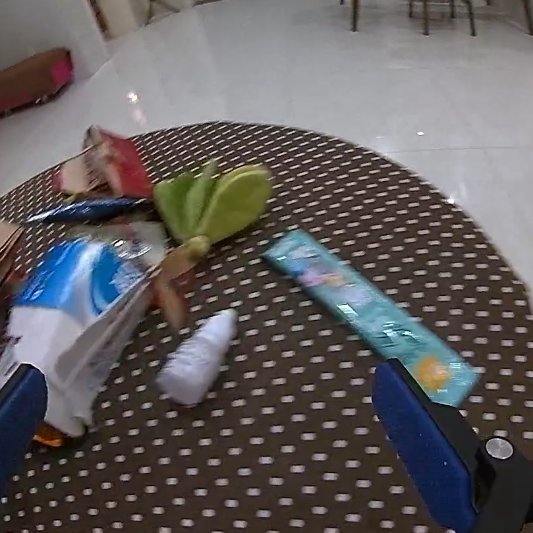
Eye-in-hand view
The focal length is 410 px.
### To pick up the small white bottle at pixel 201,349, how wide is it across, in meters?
approximately 0.023 m

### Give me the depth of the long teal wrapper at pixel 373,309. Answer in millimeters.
approximately 205 mm

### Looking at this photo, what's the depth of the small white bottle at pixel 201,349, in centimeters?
approximately 20.0 cm

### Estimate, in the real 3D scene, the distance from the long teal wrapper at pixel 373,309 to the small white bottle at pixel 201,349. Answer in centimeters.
approximately 9.3 cm

